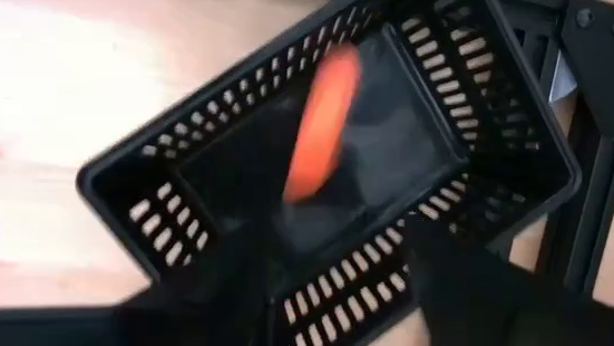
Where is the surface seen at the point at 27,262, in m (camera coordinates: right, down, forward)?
(-0.129, 0.041, 0.165)

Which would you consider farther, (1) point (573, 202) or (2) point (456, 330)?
(1) point (573, 202)

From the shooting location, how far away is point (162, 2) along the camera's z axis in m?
0.160

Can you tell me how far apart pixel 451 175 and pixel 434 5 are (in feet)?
0.265

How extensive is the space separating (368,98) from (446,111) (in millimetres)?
39

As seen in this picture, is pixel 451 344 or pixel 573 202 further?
pixel 573 202

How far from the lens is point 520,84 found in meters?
0.131

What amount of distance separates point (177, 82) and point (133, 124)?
28mm

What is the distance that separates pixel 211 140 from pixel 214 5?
2.42 inches

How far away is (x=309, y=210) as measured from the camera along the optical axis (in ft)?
0.572

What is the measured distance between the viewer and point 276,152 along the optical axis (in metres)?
0.170

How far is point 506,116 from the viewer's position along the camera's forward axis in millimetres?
146

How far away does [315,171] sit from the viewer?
0.159 meters

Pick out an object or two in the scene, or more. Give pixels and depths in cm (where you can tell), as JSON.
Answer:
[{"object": "orange stick", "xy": [321, 127]}, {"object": "black basket", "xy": [407, 127], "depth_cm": 17.8}]

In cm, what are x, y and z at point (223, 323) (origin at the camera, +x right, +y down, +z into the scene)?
(-1.5, 2.6, 6.4)

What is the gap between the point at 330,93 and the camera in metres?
0.156

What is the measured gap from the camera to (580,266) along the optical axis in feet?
0.619

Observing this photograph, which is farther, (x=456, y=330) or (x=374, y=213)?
(x=374, y=213)
